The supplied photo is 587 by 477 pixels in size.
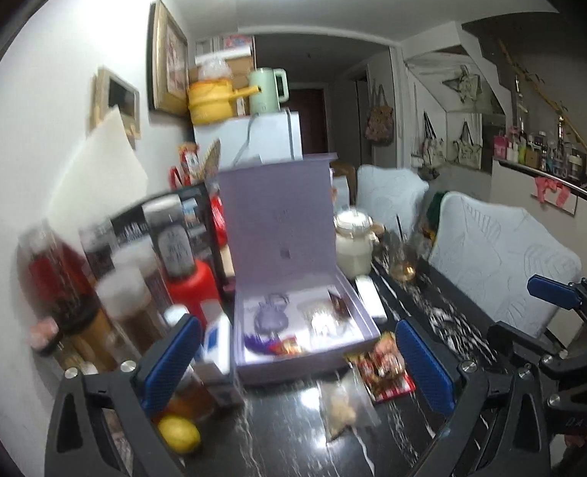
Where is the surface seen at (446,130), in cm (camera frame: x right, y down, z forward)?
(155.3, -113.2, 183.9)

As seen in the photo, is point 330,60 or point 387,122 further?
point 330,60

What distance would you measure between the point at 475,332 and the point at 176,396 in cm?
51.9

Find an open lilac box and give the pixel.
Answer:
[358,336]

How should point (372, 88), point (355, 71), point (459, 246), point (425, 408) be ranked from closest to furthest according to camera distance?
point (425, 408)
point (459, 246)
point (372, 88)
point (355, 71)

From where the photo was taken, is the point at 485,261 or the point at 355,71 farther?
the point at 355,71

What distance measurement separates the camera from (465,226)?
497 millimetres

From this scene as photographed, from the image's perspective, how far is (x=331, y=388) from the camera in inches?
10.11

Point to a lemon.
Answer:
(181, 435)

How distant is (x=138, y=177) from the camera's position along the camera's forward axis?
19.63 inches

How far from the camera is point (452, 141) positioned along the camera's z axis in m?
1.898

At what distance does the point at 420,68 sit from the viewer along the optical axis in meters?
1.550

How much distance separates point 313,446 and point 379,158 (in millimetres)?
2636

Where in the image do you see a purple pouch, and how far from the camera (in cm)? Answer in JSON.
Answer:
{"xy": [271, 317], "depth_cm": 41.6}

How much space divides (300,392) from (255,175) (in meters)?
0.388

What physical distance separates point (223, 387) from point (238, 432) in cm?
7.6

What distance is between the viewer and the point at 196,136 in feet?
3.193

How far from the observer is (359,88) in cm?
270.6

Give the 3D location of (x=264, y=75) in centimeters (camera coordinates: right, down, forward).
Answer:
(-13.9, -78.7, 92.9)

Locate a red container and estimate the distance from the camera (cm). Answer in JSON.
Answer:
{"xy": [188, 292], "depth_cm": 31.7}

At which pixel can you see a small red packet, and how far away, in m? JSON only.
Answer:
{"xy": [288, 345], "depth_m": 0.341}

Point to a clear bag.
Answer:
(341,405)

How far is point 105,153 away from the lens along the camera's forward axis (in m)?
0.350
